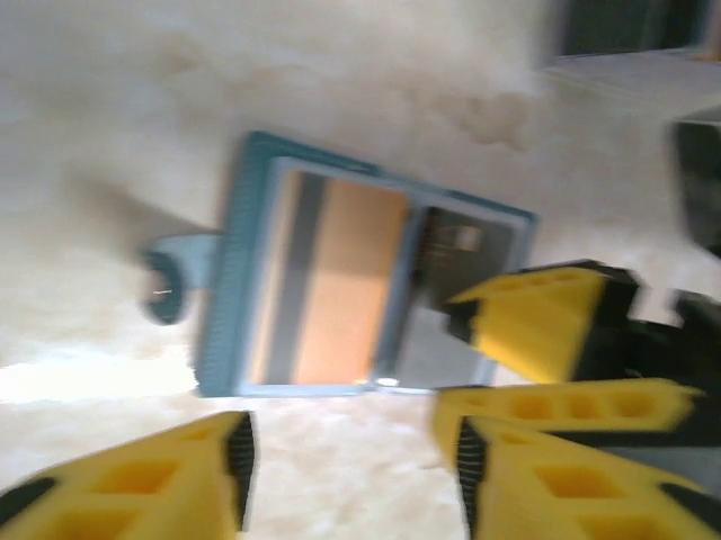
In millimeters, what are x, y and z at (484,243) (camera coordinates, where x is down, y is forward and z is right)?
(-15, 213, 63)

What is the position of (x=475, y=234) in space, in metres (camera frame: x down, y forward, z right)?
(-0.018, 0.209, 0.058)

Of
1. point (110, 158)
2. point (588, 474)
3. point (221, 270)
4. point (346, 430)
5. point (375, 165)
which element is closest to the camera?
point (588, 474)

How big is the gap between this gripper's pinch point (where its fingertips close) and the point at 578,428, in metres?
0.05

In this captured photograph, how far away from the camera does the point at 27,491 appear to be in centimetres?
6.1

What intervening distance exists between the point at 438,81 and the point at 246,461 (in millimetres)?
174

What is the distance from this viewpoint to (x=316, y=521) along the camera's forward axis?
22.4cm

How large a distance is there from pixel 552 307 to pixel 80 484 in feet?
0.55

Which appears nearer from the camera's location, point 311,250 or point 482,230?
point 311,250

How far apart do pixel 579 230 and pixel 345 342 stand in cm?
16.7

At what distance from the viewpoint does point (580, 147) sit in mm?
249

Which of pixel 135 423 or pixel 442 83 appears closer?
pixel 135 423

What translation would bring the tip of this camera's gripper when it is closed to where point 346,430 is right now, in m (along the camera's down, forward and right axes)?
(0.043, 0.125, -0.004)

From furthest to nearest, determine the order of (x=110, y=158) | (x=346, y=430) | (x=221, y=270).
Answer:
(x=346, y=430)
(x=221, y=270)
(x=110, y=158)

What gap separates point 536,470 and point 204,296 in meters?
0.14

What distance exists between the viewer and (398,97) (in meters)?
0.19

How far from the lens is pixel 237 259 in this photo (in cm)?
16.5

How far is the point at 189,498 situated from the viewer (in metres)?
0.06

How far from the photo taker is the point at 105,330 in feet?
0.51

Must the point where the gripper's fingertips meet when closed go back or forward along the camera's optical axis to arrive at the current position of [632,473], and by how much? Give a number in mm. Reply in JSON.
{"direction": "back", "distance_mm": 28}

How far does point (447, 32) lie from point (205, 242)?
137 millimetres

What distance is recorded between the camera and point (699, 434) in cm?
9.3

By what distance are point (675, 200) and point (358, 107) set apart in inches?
10.17

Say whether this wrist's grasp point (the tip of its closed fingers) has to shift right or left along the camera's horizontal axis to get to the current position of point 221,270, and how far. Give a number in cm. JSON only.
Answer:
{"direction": "left", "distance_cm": 5.0}

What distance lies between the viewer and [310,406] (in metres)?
0.21

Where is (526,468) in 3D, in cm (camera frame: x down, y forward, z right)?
(3.0, 6.7, 2.7)

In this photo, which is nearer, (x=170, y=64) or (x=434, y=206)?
(x=170, y=64)
